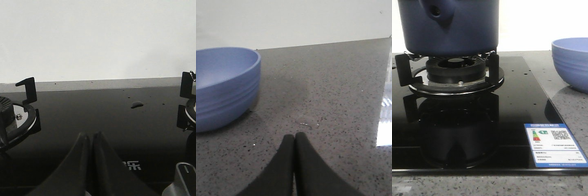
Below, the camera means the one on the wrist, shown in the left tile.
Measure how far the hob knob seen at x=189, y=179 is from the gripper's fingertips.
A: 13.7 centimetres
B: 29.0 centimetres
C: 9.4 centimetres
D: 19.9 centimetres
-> C: 9.4 centimetres
